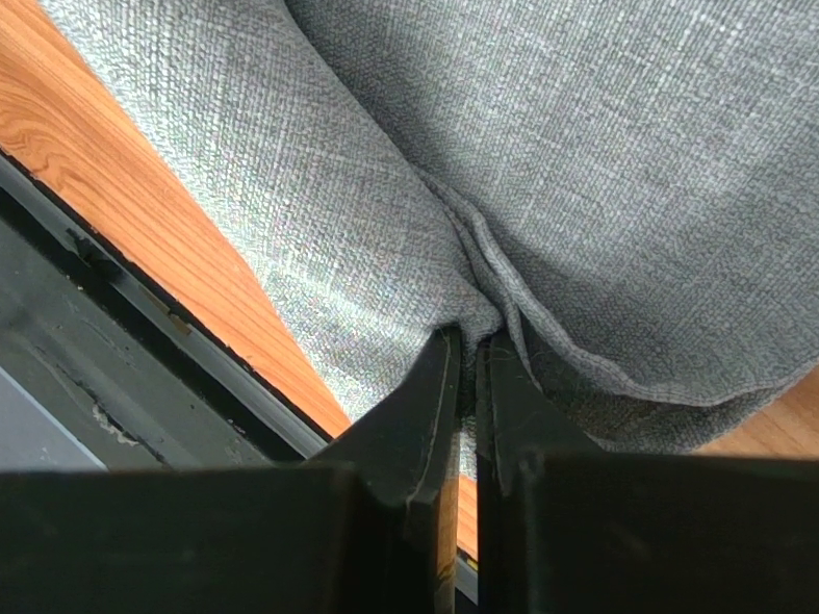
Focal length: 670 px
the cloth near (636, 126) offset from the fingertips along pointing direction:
0.8 centimeters
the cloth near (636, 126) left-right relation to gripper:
Right
